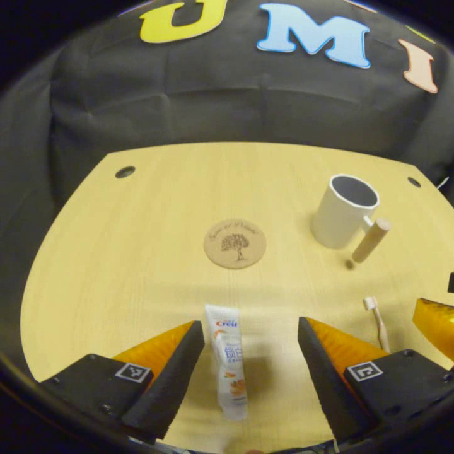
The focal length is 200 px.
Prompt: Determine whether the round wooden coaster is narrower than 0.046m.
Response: no

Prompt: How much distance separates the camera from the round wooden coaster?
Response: 0.315m

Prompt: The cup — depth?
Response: 0.258m

